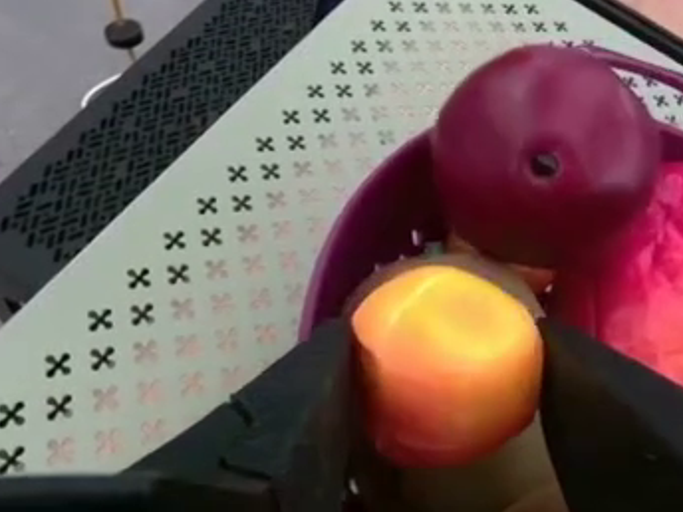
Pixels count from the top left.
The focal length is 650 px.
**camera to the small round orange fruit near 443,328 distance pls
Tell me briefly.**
About 92 millimeters from the camera.

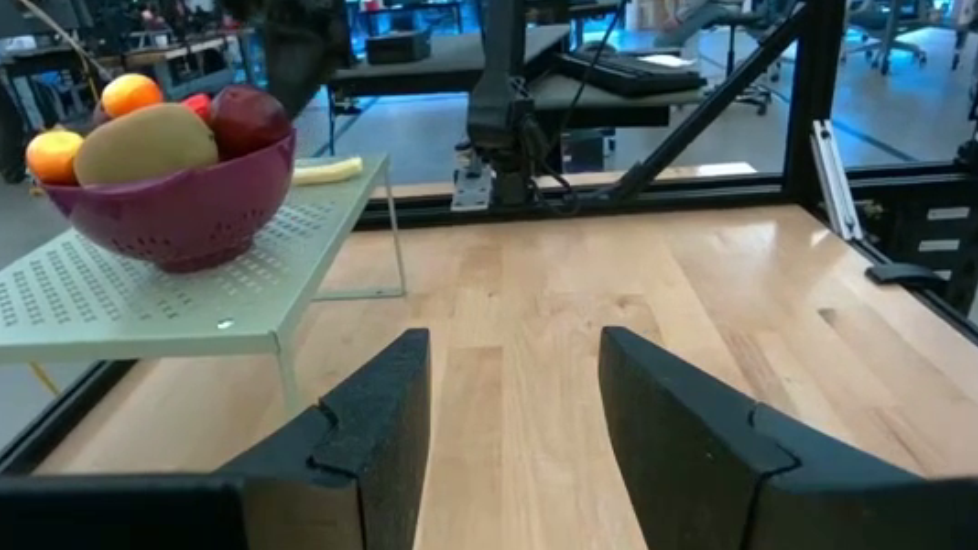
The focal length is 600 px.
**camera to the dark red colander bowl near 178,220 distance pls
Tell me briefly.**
About 315 millimeters from the camera.

